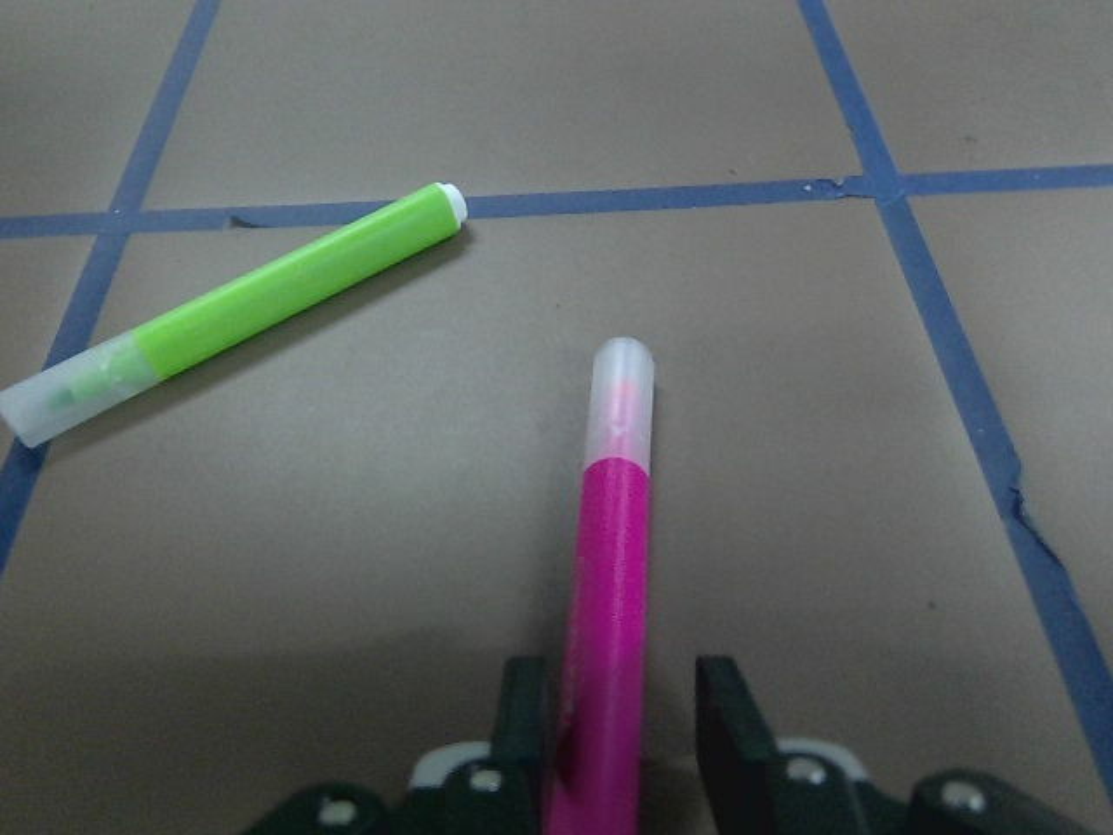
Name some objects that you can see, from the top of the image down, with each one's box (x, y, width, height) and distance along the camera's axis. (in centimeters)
- green marker: [0, 183, 468, 264], 20.3 cm
- pink marker: [544, 337, 110, 498], 14.1 cm

